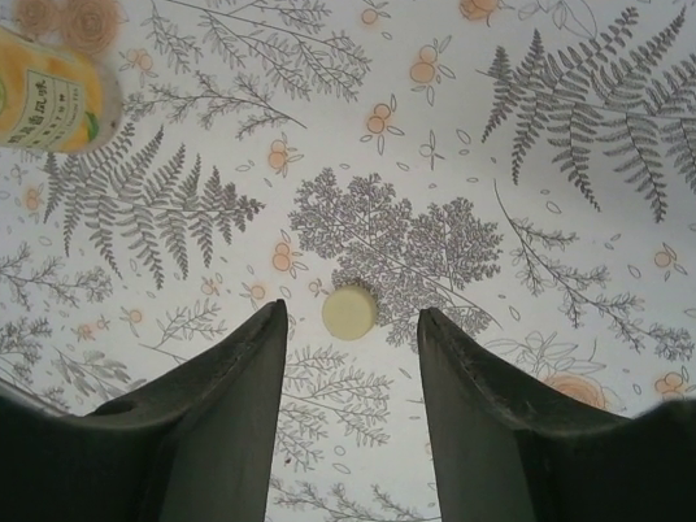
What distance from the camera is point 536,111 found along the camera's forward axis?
0.848ft

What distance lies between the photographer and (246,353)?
0.10m

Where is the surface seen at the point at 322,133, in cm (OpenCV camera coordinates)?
(-1.4, -7.3, 28.8)

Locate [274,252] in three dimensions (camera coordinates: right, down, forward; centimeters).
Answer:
(-4.3, -0.5, 30.4)

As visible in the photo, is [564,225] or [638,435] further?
[564,225]

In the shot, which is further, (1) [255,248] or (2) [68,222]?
(2) [68,222]

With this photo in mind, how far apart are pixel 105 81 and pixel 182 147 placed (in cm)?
6.1

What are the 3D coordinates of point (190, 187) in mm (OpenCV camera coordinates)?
(-97, -45, 313)

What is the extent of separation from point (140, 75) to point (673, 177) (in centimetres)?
30.5

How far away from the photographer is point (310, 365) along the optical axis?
1.006 feet

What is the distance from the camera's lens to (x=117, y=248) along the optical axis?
33.2 centimetres

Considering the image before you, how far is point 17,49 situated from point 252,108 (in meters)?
0.12

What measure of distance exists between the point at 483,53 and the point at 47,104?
229 mm

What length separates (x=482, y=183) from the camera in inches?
10.60

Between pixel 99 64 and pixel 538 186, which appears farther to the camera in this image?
pixel 99 64

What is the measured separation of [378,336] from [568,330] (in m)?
0.10

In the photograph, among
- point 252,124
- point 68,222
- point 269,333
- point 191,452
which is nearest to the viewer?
point 191,452

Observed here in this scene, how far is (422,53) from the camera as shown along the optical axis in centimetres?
26.9

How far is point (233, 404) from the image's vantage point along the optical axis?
85 millimetres

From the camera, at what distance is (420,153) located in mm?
276

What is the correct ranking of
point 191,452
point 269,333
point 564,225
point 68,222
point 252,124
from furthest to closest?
point 68,222, point 252,124, point 564,225, point 269,333, point 191,452

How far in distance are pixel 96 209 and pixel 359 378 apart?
0.20 m

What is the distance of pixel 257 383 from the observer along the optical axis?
0.10 metres
